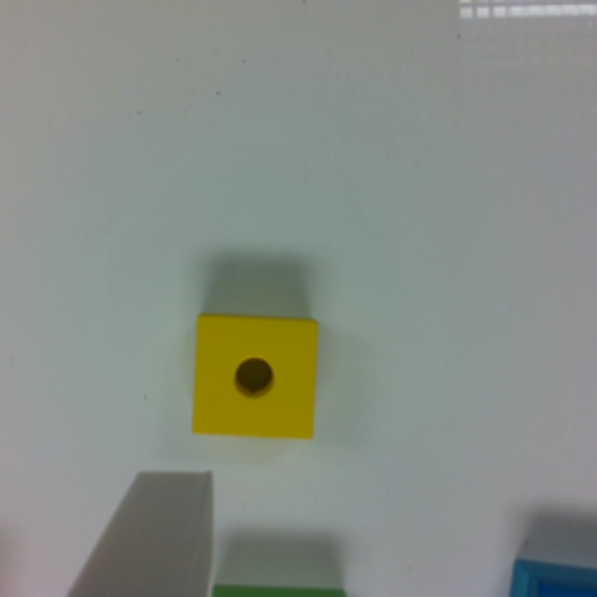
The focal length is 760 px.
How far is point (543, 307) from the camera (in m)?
0.34
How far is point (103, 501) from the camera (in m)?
0.34
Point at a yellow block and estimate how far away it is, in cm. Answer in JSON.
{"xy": [254, 361], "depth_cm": 32.6}
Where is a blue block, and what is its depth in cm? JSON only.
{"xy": [536, 578], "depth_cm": 32.2}
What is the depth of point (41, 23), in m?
0.34
